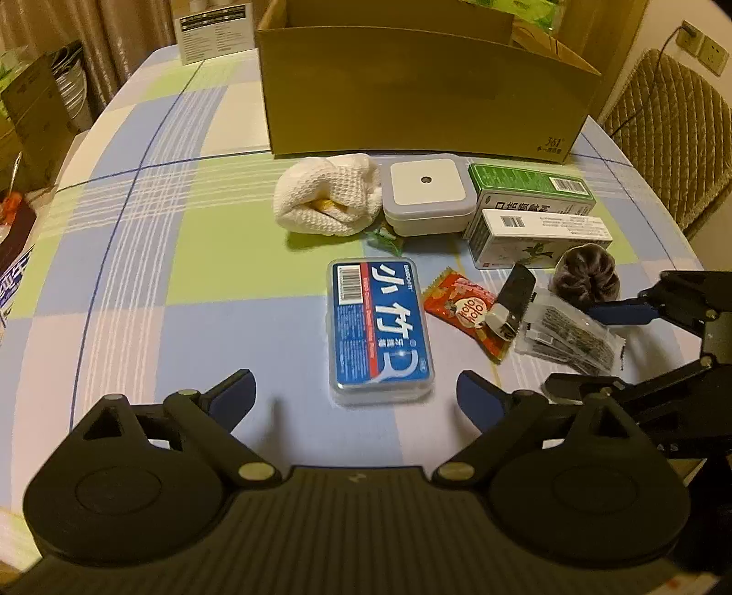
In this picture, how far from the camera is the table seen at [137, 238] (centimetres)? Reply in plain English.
25 centimetres.
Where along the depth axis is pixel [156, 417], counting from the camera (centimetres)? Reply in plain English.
8 centimetres or so.
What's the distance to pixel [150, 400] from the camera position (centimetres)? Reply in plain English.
Pixel [150, 400] sits about 18 centimetres away.
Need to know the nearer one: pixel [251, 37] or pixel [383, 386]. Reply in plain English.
Closer: pixel [383, 386]
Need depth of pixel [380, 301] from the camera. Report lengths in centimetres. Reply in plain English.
It's roughly 19 centimetres from the lens.
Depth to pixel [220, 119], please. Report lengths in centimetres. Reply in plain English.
Estimated at 34 centimetres.
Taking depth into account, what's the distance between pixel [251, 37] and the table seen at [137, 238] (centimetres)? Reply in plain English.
Best guess: 43 centimetres.
